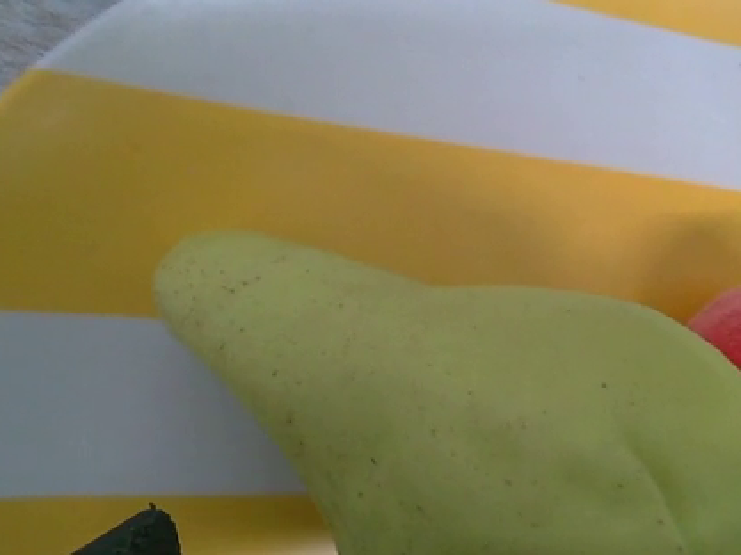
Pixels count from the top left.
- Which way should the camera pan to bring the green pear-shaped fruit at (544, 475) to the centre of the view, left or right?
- right
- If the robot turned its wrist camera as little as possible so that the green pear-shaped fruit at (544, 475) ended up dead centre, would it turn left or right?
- right
